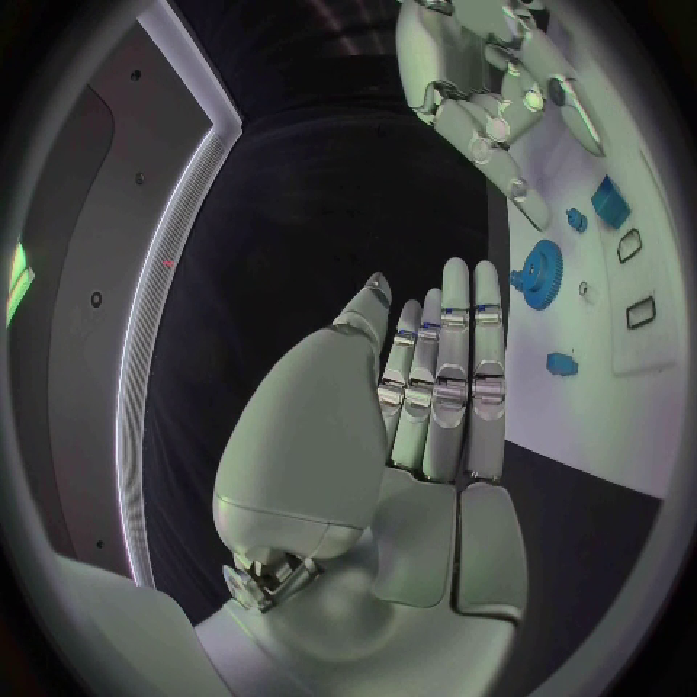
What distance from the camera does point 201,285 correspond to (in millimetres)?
763

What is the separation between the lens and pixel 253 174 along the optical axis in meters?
0.833

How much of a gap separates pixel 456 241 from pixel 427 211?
130mm

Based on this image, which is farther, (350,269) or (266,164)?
(266,164)

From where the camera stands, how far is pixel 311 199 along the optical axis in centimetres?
68.6

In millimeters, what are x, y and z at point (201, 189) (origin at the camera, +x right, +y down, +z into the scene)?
(-993, -842, 900)

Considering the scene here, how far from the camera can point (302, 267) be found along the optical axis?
63.6cm

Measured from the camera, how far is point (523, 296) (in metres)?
0.189

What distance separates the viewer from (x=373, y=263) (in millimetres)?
580

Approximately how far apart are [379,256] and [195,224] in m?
1.176

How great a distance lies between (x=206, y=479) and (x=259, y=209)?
949 millimetres

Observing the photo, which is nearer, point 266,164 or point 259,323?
point 259,323

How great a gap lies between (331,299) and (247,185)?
0.801 metres

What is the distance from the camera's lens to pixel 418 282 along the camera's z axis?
0.538 meters

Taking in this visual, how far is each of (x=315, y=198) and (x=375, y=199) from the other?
0.240 metres

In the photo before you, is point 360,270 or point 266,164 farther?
point 266,164

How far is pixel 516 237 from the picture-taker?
0.208 metres

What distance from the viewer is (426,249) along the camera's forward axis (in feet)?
1.801

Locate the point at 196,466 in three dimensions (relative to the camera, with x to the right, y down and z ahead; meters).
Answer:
(-0.638, 0.387, 0.602)

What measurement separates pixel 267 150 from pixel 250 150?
201 mm

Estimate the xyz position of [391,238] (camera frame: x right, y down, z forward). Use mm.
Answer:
(124, -280, 580)
